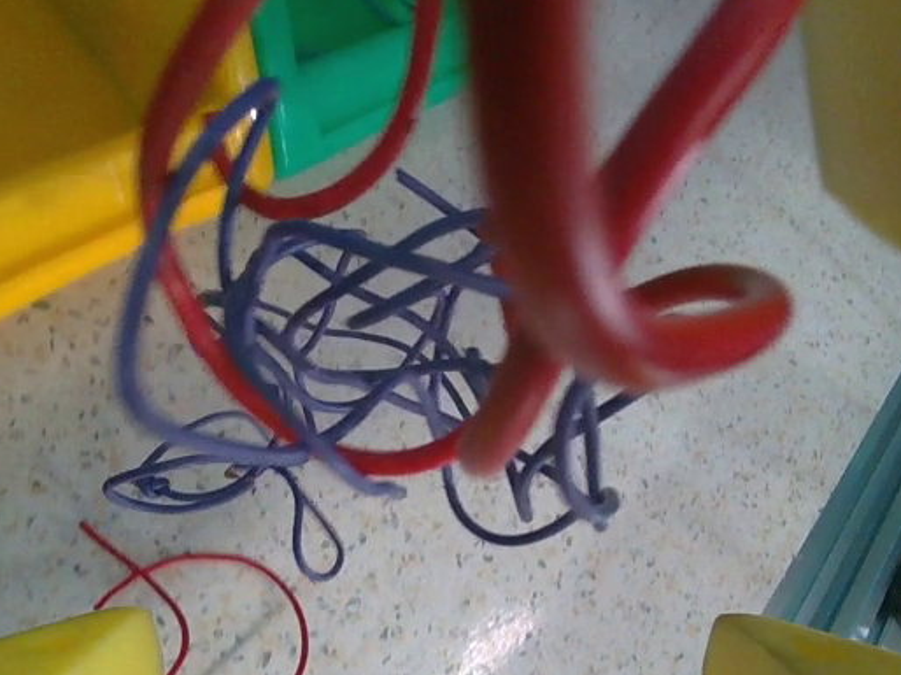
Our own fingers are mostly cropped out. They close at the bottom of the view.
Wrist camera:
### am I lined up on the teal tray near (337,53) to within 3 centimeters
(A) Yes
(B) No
B

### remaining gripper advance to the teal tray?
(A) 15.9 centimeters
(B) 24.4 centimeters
A

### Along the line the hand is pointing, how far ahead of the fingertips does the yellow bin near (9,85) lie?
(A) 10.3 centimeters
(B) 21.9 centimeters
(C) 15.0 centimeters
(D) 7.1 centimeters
C

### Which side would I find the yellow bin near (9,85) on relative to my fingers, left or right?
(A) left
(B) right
A

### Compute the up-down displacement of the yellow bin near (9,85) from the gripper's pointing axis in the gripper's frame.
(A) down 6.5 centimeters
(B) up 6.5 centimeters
B

